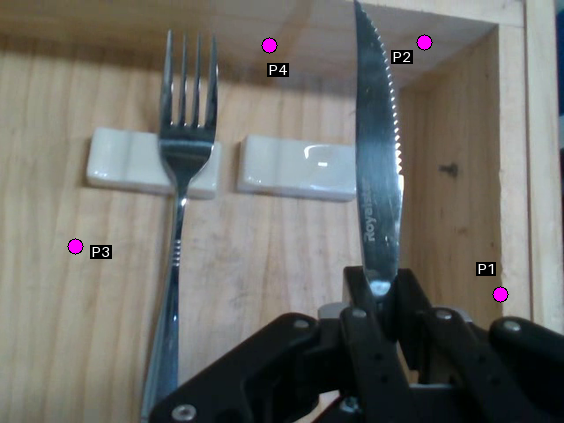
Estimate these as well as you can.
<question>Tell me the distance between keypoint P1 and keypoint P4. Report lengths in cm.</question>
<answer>Approx. 19.6 centimetres.</answer>
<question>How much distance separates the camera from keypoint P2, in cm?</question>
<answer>Approx. 31.8 centimetres.</answer>
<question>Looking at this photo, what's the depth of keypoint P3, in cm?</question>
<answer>Approx. 31.5 centimetres.</answer>
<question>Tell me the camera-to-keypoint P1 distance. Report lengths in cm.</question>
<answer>Approx. 25.9 centimetres.</answer>
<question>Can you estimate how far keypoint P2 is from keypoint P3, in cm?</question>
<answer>Approx. 23.8 centimetres.</answer>
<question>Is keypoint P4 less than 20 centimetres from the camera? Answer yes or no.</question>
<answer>No.</answer>
